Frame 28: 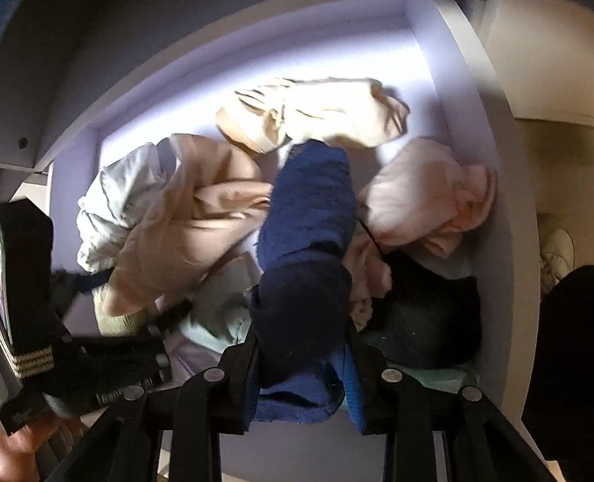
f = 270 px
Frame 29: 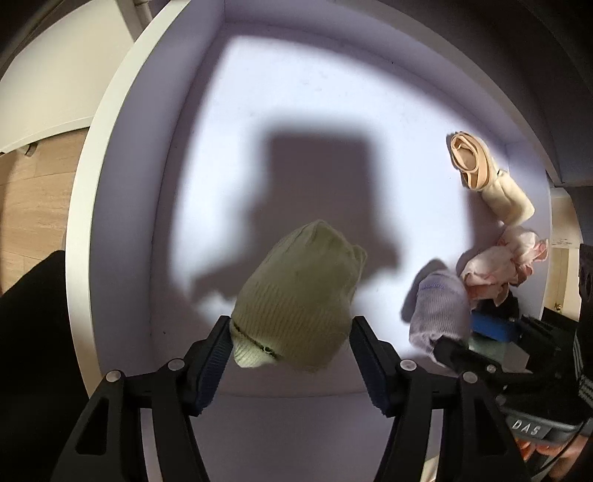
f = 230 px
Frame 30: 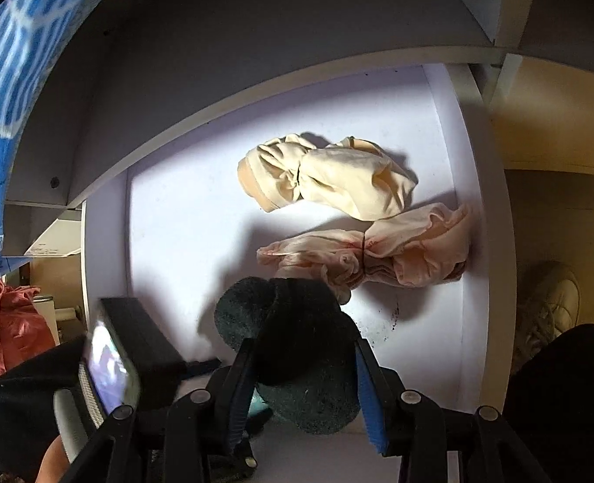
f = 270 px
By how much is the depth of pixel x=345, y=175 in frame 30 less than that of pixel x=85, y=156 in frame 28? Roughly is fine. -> 10 cm
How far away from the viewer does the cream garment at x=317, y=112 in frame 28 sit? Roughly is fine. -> 20 cm
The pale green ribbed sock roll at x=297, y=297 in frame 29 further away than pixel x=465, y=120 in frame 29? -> No
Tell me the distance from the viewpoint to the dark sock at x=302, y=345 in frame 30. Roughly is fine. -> 11 cm
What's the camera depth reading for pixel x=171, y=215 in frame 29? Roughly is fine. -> 15 cm
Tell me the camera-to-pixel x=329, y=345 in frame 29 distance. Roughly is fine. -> 11 cm
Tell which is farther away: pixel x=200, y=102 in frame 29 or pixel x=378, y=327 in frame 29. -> Pixel x=378, y=327 in frame 29
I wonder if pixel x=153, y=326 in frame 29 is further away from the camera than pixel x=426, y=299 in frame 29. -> No
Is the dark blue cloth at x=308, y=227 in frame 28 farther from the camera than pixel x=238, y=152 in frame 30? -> No
